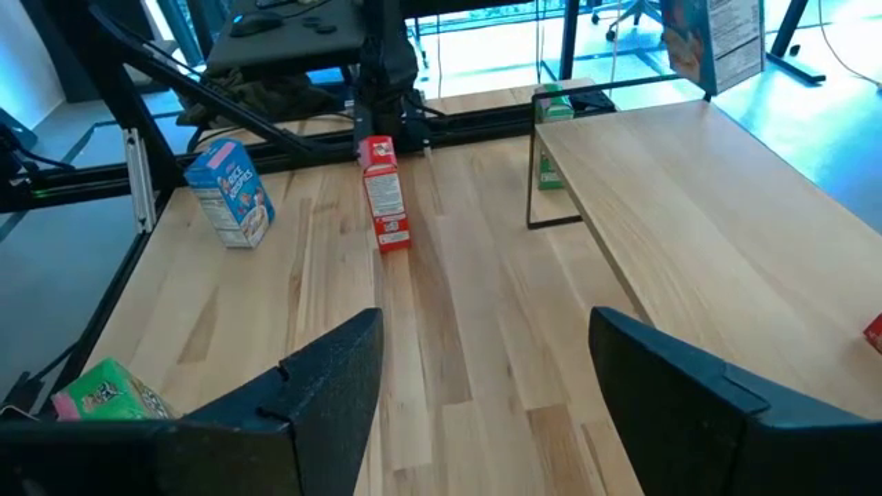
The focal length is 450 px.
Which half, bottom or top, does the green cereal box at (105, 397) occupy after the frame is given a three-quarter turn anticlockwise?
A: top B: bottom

A

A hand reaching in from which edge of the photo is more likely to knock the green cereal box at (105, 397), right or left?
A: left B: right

A

